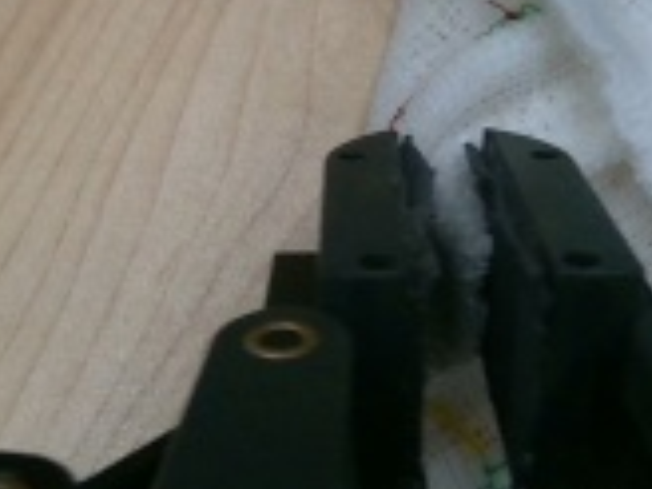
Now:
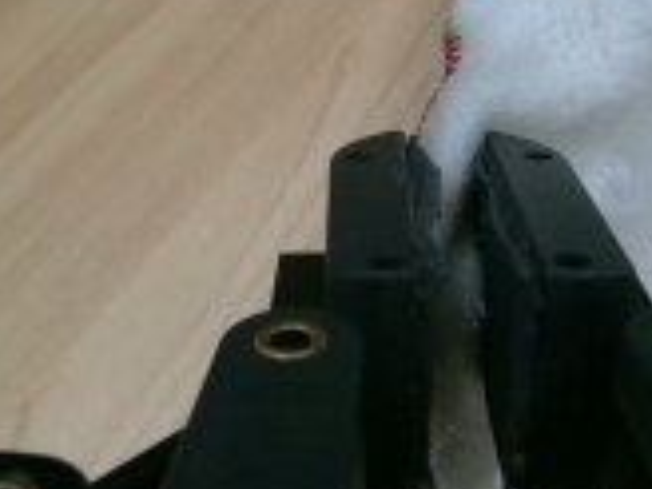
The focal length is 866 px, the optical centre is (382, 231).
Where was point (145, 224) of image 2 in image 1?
out of view
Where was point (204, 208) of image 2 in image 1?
out of view
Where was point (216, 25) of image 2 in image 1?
out of view
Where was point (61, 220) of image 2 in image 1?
out of view
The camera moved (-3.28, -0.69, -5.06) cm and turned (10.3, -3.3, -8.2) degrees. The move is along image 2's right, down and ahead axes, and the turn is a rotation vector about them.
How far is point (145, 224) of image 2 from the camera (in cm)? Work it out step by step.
In image 1: out of view, so can't triangulate
Depth by eye: about 19.8 cm
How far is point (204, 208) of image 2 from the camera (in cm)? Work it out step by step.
In image 1: out of view, so can't triangulate
Depth by eye: about 19.9 cm
